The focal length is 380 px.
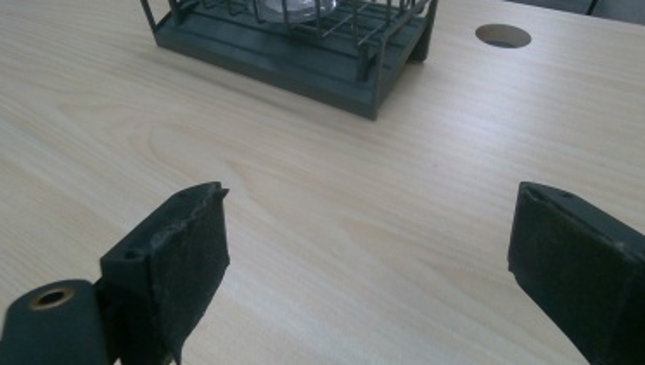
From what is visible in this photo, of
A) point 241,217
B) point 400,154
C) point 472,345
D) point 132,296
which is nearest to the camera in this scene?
point 132,296

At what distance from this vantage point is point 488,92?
0.28 metres

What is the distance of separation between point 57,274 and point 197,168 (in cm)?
9.0

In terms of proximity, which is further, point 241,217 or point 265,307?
point 241,217

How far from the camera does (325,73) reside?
27.5 centimetres

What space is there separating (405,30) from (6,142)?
0.29m

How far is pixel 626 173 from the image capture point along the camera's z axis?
221 mm

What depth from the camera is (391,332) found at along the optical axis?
0.539 ft

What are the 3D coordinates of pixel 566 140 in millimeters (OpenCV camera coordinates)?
(161, -27, 242)

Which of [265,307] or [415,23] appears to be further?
[415,23]

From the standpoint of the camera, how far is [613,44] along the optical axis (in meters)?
0.33

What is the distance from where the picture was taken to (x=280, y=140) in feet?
0.83

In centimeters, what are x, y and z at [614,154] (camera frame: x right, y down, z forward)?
(18.6, -1.8, 23.2)

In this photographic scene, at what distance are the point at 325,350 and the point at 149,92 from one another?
242mm

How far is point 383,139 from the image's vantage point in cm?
25.0

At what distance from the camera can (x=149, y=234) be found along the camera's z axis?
0.07 metres

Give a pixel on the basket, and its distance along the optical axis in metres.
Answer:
(313,51), 0.287 metres

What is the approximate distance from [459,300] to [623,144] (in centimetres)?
16.9
